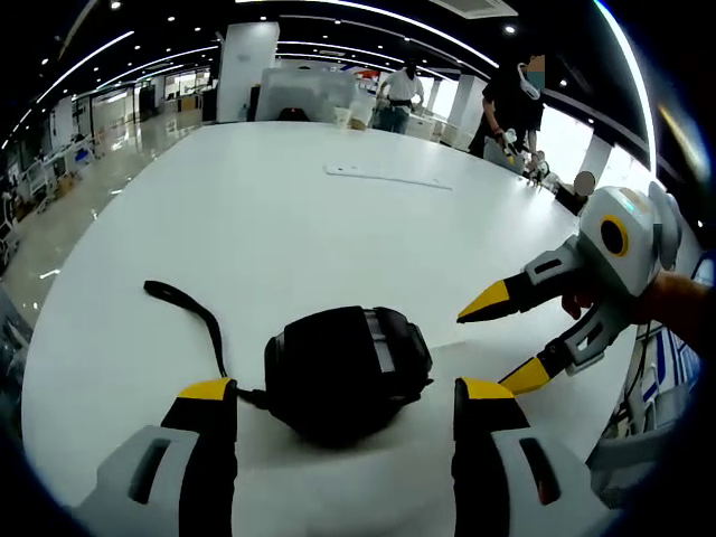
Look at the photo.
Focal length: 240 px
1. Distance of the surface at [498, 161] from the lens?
Depth: 115 centimeters.
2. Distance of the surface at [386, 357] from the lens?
Depth: 9 centimeters.
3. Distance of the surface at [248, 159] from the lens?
Depth: 44 centimeters.
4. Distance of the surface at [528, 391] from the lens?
Depth: 12 centimeters.
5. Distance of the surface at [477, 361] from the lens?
Depth: 19 centimeters.
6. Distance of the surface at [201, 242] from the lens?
Depth: 23 centimeters.
